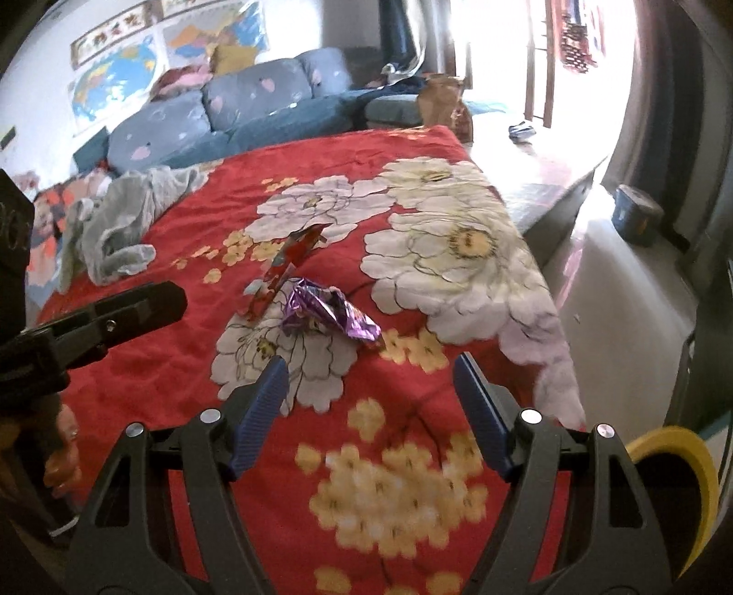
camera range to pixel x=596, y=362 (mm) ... 684
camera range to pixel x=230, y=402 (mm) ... 81
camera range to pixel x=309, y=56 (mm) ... 1962
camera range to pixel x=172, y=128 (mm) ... 1585
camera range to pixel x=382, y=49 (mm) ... 1886
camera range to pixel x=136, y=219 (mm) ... 318
